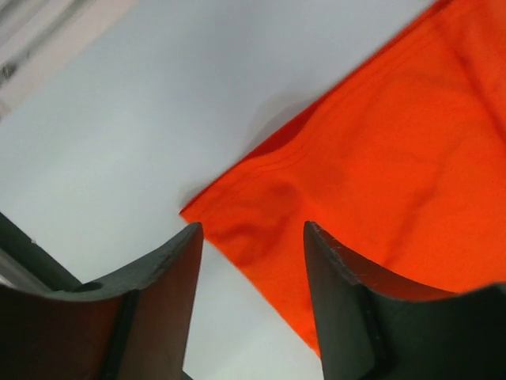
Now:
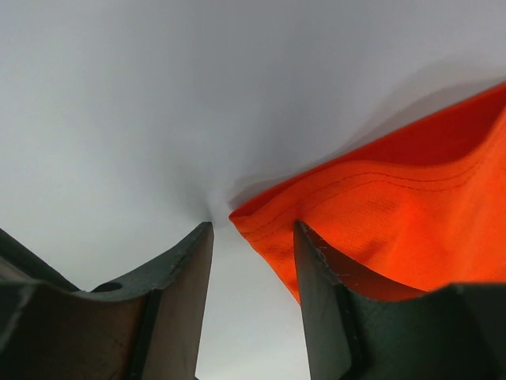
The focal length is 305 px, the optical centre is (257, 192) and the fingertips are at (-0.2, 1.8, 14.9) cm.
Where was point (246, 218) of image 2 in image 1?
[190, 213]
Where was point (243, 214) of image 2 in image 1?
[188, 210]
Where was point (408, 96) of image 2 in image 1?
[264, 119]
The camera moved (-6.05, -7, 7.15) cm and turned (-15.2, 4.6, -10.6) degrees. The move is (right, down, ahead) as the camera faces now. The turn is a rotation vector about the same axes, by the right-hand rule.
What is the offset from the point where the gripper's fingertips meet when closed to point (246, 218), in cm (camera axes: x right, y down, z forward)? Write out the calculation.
In image 1: (190, 213)
Lens distortion: small
With the camera's turn undone = (190, 213) rotated by (15.2, -4.6, 10.6) degrees = (167, 115)
Parallax in y = 115 - 218 = -103 px
Pixels from centre = 115 - 192 = -77 px
Depth = (focal length * move down - pixels from centre * move ahead) / parallax = (305 * (-7) - (-77) * 7.15) / (-103) = (-2135 - (-550.55)) / (-103) = -1584.45 / (-103) = 15.4 cm
Right of the camera = (x - centre x) * depth / focal length = (246 - 257) * 15.4 / 305 = -0.6 cm
Down from the camera = (y - centre y) * depth / focal length = (218 - 192) * 15.4 / 305 = 1.3 cm
Offset = (right, down, depth) - fingertips = (-0.6, 1.3, 15.4) - (-0.2, 1.8, 14.9) = (-0.4, -0.5, 0.5) cm
Between the fingers? maybe
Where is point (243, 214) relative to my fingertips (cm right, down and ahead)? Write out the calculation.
In image 1: (188, 210)
Lens distortion: small
With the camera's turn undone = (188, 210) rotated by (15.2, -4.6, 10.6) degrees = (165, 112)
Parallax in y = 112 - 214 = -102 px
Pixels from centre = 112 - 192 = -80 px
Depth = (focal length * move down - pixels from centre * move ahead) / parallax = (305 * (-7) - (-80) * 7.15) / (-102) = (-2135 - (-572)) / (-102) = -1563 / (-102) = 15.3 cm
Right of the camera = (x - centre x) * depth / focal length = (243 - 257) * 15.3 / 305 = -0.7 cm
Down from the camera = (y - centre y) * depth / focal length = (214 - 192) * 15.3 / 305 = 1.1 cm
Offset = (right, down, depth) - fingertips = (-0.7, 1.1, 15.3) - (-0.2, 1.8, 14.9) = (-0.5, -0.7, 0.4) cm
Between the fingers? maybe
